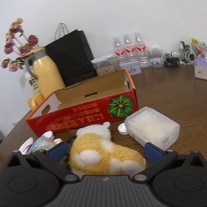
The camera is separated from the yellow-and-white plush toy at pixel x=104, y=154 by 0.125m.
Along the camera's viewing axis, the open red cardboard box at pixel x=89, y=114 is 0.276m out.
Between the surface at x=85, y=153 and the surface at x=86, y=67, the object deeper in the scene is the surface at x=86, y=67.
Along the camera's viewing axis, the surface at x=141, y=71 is 0.581m out.
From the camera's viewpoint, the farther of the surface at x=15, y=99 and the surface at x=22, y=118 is the surface at x=15, y=99.
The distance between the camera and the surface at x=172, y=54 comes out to 0.548m.
